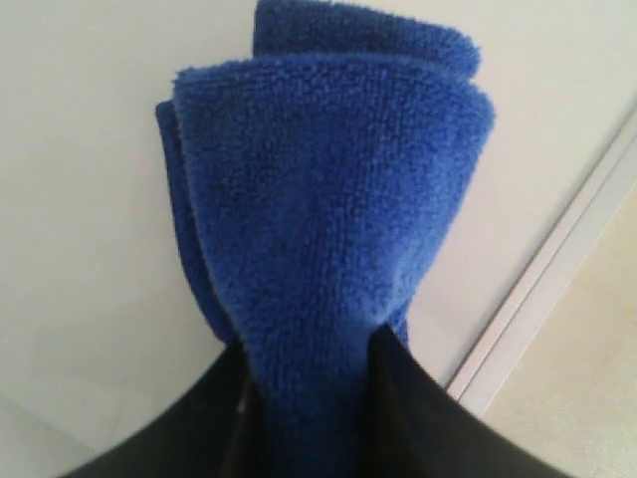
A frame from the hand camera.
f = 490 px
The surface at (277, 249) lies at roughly 9 centimetres from the camera.
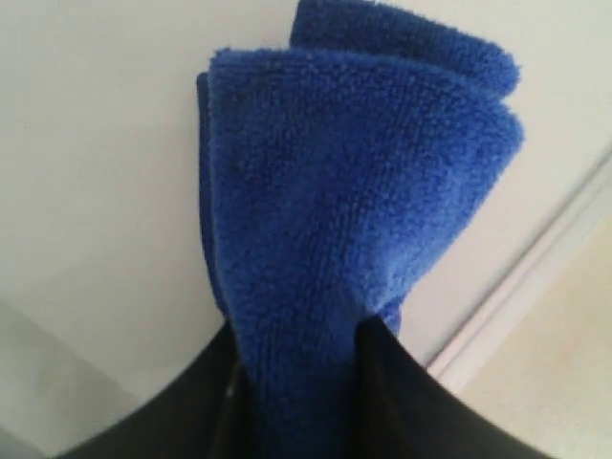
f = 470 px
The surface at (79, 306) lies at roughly 13 centimetres from the camera.
